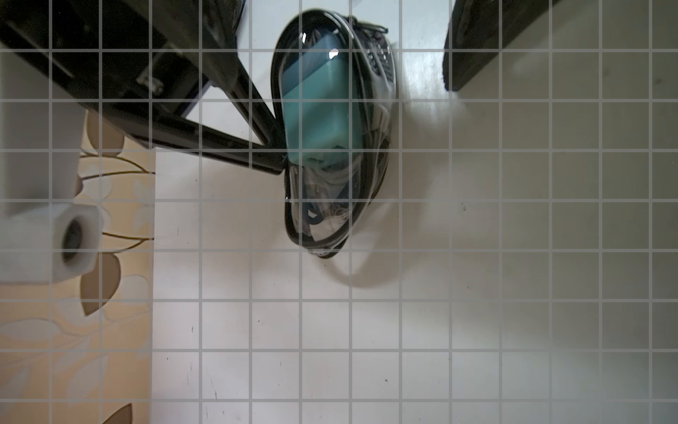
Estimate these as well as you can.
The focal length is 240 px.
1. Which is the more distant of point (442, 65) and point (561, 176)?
point (442, 65)
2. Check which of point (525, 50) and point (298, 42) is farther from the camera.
point (298, 42)
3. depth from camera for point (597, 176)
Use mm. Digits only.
70
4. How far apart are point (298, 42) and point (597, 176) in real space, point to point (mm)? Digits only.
136
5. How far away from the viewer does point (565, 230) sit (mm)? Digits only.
74
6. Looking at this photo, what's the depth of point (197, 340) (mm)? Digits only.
292
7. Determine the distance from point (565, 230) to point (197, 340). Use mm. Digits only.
358
